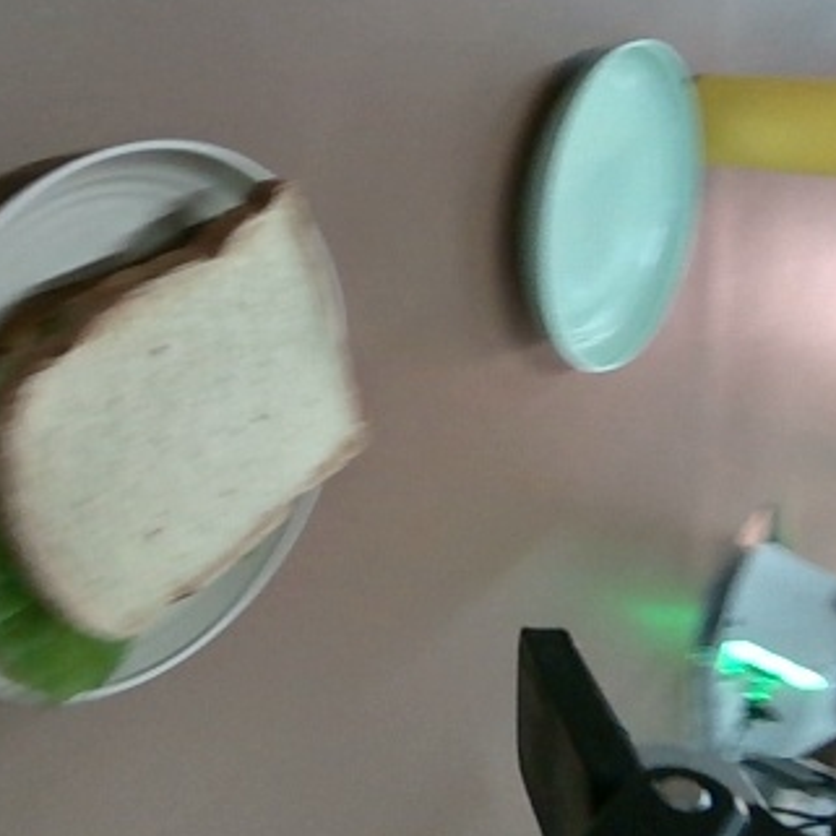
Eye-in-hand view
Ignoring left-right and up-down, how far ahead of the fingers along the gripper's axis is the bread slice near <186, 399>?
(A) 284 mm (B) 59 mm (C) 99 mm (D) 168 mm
(D)
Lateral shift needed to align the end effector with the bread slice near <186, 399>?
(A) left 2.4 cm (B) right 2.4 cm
(A)
